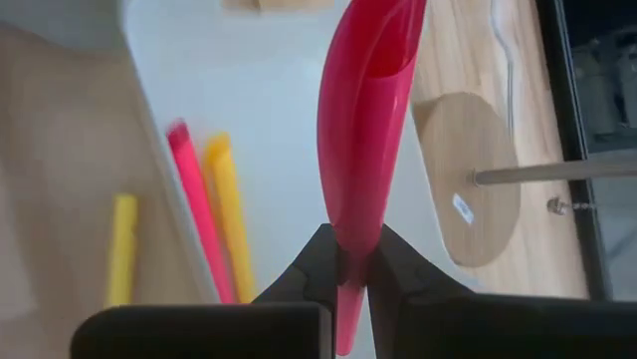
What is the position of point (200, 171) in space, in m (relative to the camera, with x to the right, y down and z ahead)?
(-0.062, -0.006, 0.174)

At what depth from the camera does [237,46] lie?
19.0 cm

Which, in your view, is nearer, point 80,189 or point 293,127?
point 80,189

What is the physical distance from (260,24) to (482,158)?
199 millimetres

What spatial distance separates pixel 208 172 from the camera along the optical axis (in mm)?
175

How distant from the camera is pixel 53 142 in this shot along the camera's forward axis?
143mm

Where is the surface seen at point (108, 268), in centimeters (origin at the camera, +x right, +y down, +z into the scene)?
(-9.7, 4.1, 15.0)

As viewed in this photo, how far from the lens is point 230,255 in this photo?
0.174 metres

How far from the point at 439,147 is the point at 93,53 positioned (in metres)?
0.217

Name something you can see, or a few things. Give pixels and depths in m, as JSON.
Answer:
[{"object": "red marker", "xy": [363, 141], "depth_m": 0.063}]

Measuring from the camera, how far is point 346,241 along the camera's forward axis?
82 mm

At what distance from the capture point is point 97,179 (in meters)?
0.150

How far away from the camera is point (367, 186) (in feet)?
0.228

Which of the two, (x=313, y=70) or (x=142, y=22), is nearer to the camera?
(x=142, y=22)

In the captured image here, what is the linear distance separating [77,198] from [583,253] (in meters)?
0.548

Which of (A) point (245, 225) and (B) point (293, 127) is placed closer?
(A) point (245, 225)

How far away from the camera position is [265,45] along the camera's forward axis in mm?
199

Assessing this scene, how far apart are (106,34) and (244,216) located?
11.4cm
